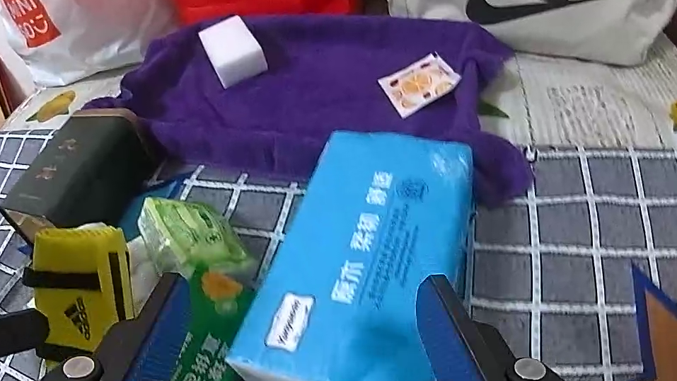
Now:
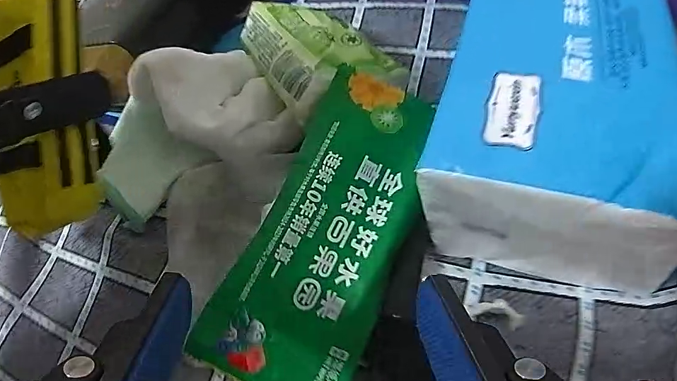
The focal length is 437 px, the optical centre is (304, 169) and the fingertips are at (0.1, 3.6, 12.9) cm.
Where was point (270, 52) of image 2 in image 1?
[155, 243]
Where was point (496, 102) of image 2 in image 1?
[280, 316]
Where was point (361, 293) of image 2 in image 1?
out of view
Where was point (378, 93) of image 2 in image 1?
[222, 287]
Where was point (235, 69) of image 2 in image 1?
[132, 255]
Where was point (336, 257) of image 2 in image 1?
out of view
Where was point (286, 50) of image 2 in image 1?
[165, 245]
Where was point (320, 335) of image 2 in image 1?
out of view
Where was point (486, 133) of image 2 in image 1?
[268, 338]
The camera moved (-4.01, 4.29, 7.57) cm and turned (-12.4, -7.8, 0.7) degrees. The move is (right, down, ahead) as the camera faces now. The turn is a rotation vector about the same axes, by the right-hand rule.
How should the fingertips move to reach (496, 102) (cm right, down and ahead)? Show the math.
In image 1: (280, 316)
Lens distortion: too large to triangulate
Depth: about 11.9 cm
Right of the camera: about 5.7 cm
Down from the camera: about -2.0 cm
From the fingertips = (right, down, depth) - fingertips = (5.7, -2.0, 11.9) - (0.1, 3.6, 12.9) = (5.6, -5.6, -1.0) cm
Between the fingers? no
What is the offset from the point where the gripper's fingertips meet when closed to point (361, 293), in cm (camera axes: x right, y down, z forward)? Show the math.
In image 1: out of view, so can't triangulate
Depth: about 13.9 cm
Right of the camera: about 1.9 cm
Down from the camera: about 4.1 cm
From the fingertips = (right, down, depth) - fingertips = (1.9, 4.1, 13.9) - (0.1, 3.6, 12.9) = (1.8, 0.5, 1.0) cm
Between the fingers? maybe
